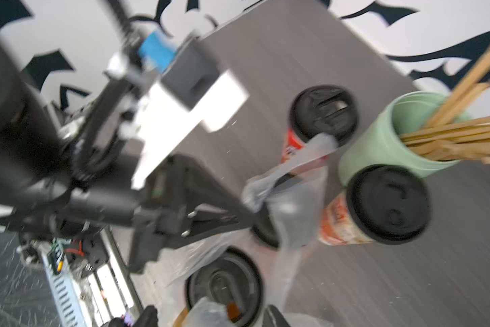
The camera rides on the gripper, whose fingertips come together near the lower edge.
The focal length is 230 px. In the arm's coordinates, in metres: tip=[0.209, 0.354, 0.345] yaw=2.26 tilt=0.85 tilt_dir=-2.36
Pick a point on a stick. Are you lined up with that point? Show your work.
Stick: pixel (482, 62)
Where the gripper would land, going straight down: (235, 291)
Error right in the image ~ 0.303 m
Error up in the image ~ 0.239 m
Image right, in the arm's axes = (cos(yaw), sin(yaw)) = (cos(2.26), sin(2.26)) = (-0.636, 0.772)
Image up, in the arm's axes = (-sin(yaw), cos(yaw)) = (-0.772, -0.636)
Move = error right * image right + error up * image up = 0.303 * (-0.636, 0.772) + 0.239 * (-0.772, -0.636) = (-0.377, 0.082) m
Goal = tip + move = (0.209, 0.354) + (-0.377, 0.082) = (-0.168, 0.436) m
Length of the move = sqrt((-0.377)**2 + 0.082**2) = 0.386 m
Lined up (within 0.02 m)? 0.386 >= 0.02, so no
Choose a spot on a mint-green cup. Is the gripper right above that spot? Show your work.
Mint-green cup: pixel (378, 147)
Where the gripper would land, going straight down: (235, 291)
Error right in the image ~ 0.215 m
Error up in the image ~ 0.183 m
Image right, in the arm's axes = (cos(yaw), sin(yaw)) = (cos(2.26), sin(2.26)) = (-0.636, 0.772)
Image up, in the arm's axes = (-sin(yaw), cos(yaw)) = (-0.772, -0.636)
Move = error right * image right + error up * image up = 0.215 * (-0.636, 0.772) + 0.183 * (-0.772, -0.636) = (-0.278, 0.050) m
Goal = tip + move = (0.209, 0.354) + (-0.278, 0.050) = (-0.069, 0.404) m
Length of the move = sqrt((-0.278)**2 + 0.050**2) = 0.282 m
Lined up (within 0.02 m)? 0.282 >= 0.02, so no
